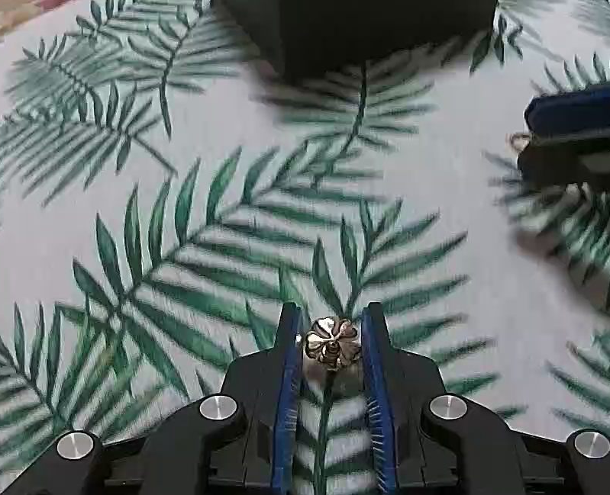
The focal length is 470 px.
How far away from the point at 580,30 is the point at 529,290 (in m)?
0.196

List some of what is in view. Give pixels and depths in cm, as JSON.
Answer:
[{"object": "silver flower-shaped charm", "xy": [331, 342], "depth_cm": 13.0}, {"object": "palm-leaf bedspread", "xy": [197, 170], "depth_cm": 18.1}]

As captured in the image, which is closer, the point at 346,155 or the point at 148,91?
the point at 346,155

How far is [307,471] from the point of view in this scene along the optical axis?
0.116 m

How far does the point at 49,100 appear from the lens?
0.724 ft

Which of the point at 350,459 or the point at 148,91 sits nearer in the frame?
the point at 350,459

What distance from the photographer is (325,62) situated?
8.04 inches

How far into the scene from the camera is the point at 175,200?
173mm

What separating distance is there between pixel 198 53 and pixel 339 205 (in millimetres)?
128

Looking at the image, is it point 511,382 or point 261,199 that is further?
point 261,199

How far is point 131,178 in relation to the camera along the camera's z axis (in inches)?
7.15

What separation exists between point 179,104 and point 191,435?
0.169m

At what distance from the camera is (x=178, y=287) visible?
15.2cm

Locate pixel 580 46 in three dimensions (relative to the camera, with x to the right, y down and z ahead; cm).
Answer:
(15.9, -11.3, 21.9)

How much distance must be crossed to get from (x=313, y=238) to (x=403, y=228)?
0.031 meters

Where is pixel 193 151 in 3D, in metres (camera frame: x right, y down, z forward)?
(-0.046, -0.039, 0.187)

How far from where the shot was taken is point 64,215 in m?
0.173

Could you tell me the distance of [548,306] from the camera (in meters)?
0.137
